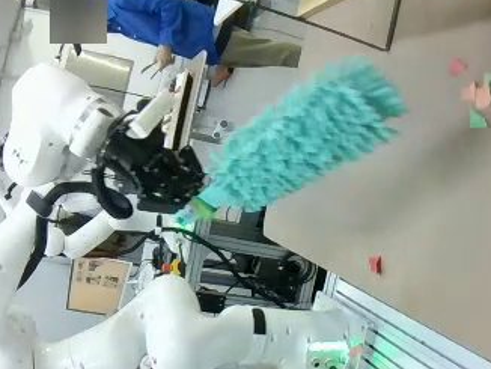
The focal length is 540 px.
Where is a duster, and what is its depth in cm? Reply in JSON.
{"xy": [303, 136], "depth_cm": 57.9}
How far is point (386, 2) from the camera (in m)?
0.839
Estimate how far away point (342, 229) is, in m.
0.869
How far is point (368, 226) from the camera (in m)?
0.801
